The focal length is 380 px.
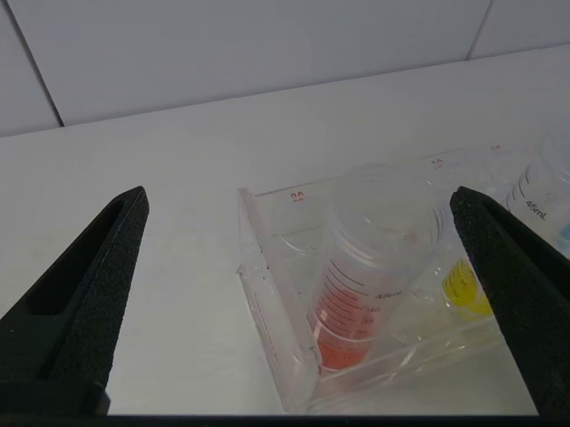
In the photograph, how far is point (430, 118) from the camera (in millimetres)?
340

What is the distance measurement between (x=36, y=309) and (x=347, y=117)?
0.974ft

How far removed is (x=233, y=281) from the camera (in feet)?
0.740

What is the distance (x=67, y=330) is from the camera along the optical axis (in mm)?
67

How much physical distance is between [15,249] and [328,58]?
0.953ft

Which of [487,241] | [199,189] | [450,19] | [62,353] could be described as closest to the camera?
[62,353]

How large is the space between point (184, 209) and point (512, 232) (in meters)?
0.203

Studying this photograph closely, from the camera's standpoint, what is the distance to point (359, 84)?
0.365 m

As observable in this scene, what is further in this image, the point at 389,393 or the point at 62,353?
the point at 389,393

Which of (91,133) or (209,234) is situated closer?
(209,234)

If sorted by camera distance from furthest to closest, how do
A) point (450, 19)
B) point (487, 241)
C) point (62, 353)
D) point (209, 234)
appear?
point (450, 19) → point (209, 234) → point (487, 241) → point (62, 353)

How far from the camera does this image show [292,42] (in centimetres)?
32.4

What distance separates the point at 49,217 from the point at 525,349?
0.264 metres

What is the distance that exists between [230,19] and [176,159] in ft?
0.379

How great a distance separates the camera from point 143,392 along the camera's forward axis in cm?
18.4

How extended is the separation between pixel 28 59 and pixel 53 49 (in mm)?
18

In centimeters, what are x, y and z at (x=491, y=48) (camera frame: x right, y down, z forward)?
(22.1, -17.7, 41.6)

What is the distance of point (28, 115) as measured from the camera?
0.935ft

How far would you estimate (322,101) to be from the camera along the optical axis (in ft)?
1.127

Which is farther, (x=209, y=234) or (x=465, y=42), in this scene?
(x=465, y=42)

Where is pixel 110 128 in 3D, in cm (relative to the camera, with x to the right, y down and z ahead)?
(-14.1, -6.9, 30.3)

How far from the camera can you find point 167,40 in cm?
28.5

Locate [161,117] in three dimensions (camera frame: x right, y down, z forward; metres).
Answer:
(-0.104, -0.081, 0.316)
